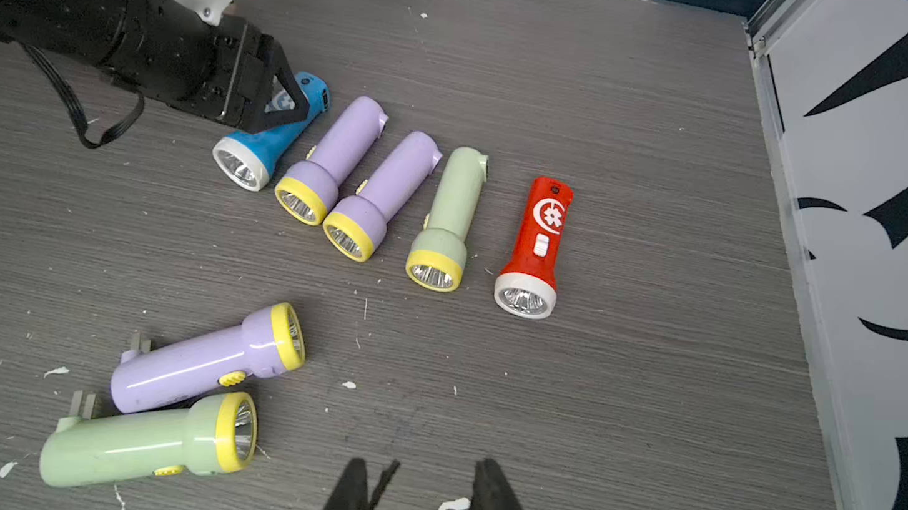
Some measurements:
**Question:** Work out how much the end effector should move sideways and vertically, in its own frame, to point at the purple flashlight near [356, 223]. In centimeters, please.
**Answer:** left: 6.0 cm, down: 4.6 cm

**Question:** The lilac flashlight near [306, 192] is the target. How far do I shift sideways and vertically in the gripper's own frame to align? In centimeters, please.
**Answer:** left: 10.2 cm, down: 3.0 cm

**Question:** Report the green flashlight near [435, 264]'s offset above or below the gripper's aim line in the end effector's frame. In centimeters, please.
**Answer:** down: 6.9 cm

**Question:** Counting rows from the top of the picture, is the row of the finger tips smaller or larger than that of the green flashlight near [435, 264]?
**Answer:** larger

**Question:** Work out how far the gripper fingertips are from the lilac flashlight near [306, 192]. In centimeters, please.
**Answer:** 27.0 cm

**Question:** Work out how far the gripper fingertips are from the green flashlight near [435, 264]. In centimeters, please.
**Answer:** 22.1 cm

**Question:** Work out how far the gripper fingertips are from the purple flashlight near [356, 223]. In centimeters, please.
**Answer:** 24.1 cm

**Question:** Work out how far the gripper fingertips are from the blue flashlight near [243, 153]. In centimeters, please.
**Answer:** 30.5 cm

